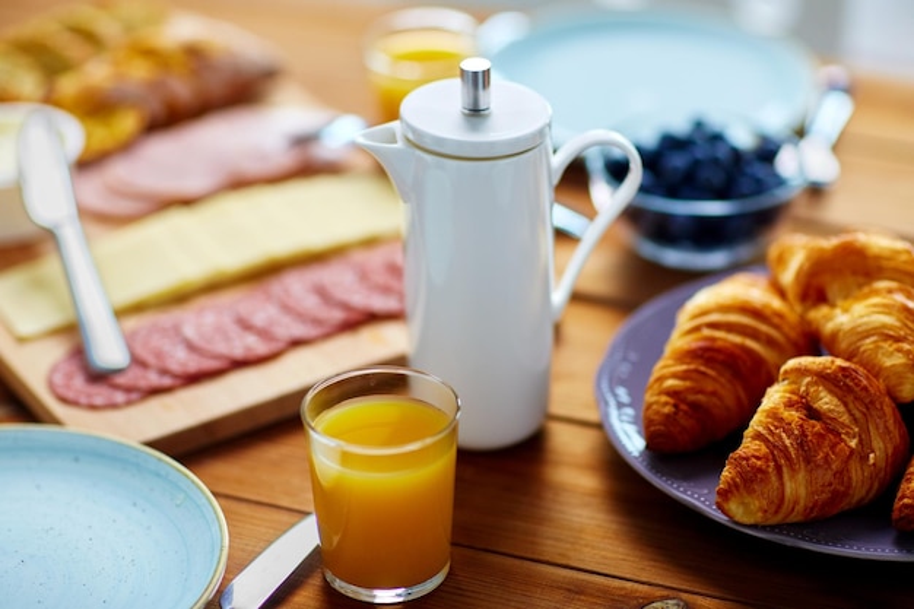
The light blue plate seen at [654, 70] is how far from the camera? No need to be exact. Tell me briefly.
Somewhere near 132 centimetres.
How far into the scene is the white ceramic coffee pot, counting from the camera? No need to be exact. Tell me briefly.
Somewhere near 93 centimetres.
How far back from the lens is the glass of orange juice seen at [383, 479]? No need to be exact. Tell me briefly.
Looks like 86 centimetres.
